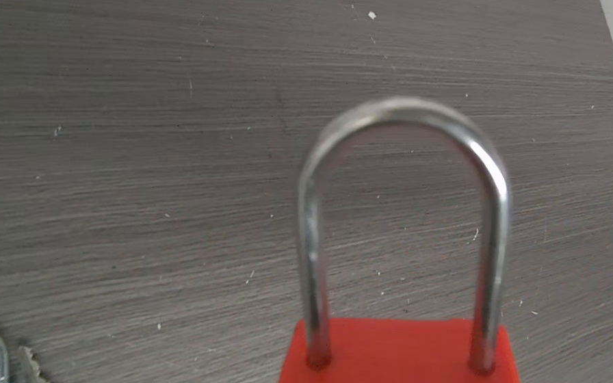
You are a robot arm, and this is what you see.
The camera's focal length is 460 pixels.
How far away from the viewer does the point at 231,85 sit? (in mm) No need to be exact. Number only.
355

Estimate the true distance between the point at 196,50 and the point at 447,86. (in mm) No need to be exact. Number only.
231

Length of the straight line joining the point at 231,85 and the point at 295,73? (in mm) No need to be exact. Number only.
53

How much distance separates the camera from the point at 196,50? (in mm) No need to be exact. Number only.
353

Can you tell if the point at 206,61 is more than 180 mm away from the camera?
yes

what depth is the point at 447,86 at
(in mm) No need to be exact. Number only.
434

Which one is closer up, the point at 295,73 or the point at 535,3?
point at 295,73

